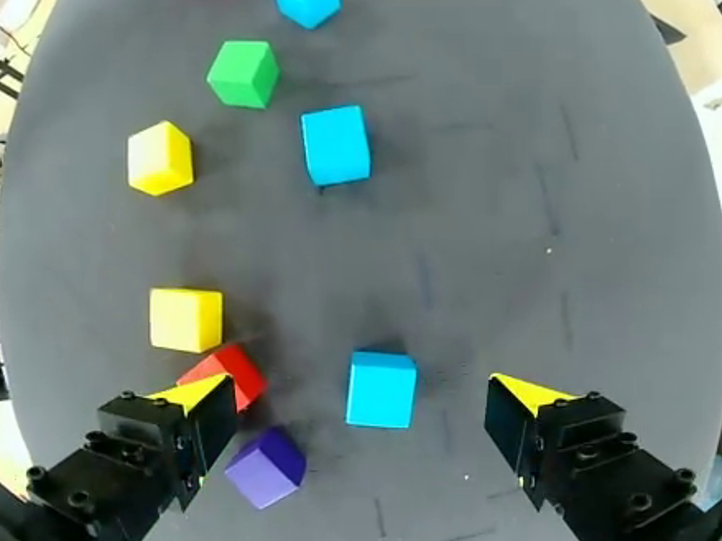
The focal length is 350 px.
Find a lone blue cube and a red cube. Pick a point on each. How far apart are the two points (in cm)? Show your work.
Lone blue cube: at (382, 390), depth: about 14.9 cm
Red cube: at (242, 372), depth: about 16.2 cm
Offset in the image plane: about 7.1 cm
Depth offset = 16.2 - 14.9 = 1.3 cm
Total distance = sqrt(offset in the image plane^2 + depth offset^2) = sqrt(7.1^2 + 1.3^2) = 7.2 cm
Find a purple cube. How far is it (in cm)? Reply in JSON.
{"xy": [267, 467], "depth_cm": 14.4}
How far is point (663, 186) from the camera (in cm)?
19.0
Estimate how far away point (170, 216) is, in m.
0.183
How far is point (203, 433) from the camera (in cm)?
7.9
